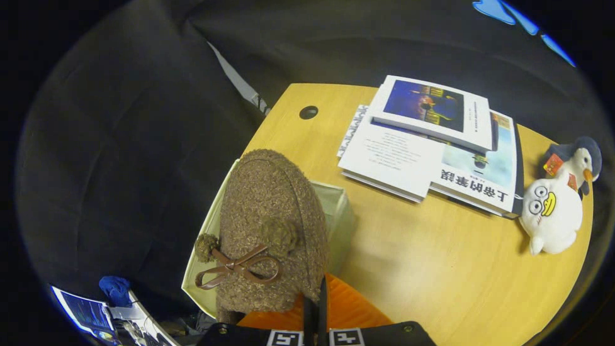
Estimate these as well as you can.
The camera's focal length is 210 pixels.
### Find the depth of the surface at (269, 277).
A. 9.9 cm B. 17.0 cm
A

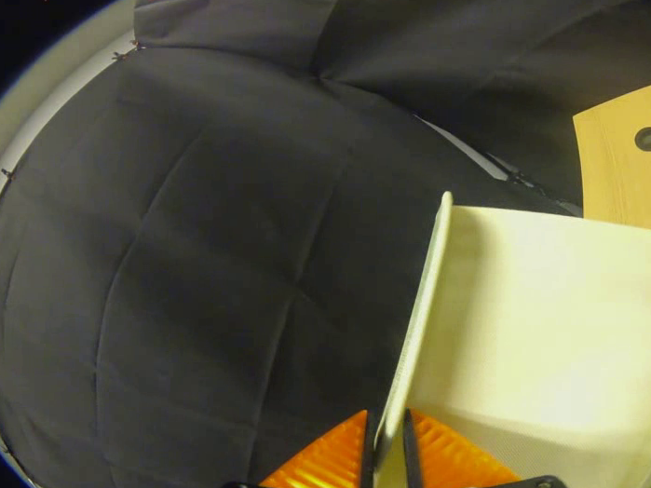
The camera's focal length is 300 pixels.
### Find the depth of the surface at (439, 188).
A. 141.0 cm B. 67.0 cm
B

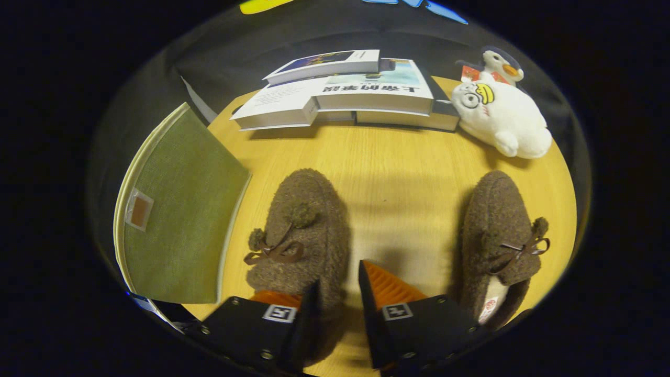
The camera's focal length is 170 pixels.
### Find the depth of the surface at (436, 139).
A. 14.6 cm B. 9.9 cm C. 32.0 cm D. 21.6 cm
D

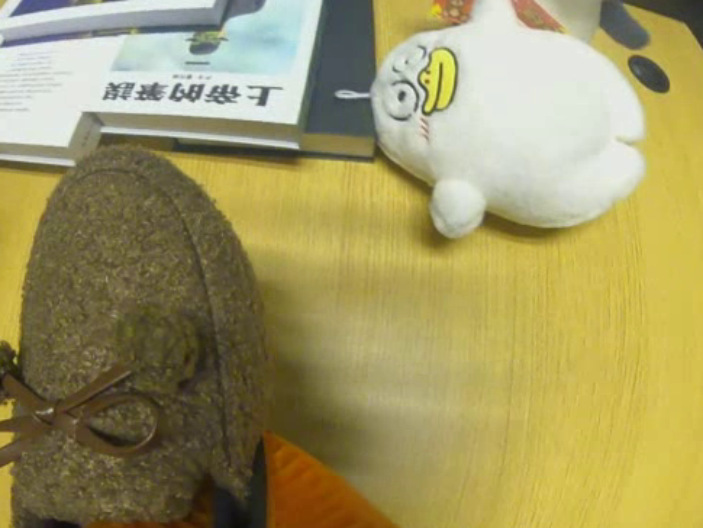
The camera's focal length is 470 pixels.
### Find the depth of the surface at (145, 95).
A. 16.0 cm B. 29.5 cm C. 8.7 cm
B

